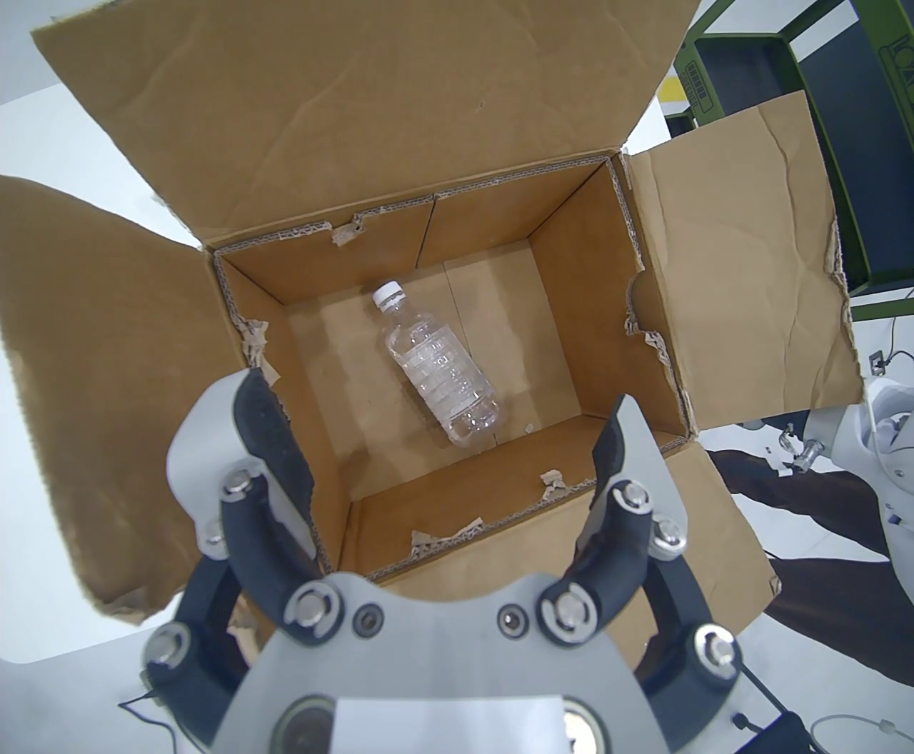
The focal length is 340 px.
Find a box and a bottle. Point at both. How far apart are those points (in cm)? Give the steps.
Box: at (334, 150), depth ≈ 17.6 cm
Bottle: at (436, 362), depth ≈ 33.7 cm
Difference in the image plane ≈ 11.6 cm
Depth difference = 33.7 - 17.6 = 16.1 cm
Total distance = sqrt(difference in the image plane^2 + depth difference^2) = sqrt(11.6^2 + 16.1^2) = 19.8 cm
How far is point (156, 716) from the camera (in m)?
0.83
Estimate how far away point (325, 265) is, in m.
0.28
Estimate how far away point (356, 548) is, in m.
0.26
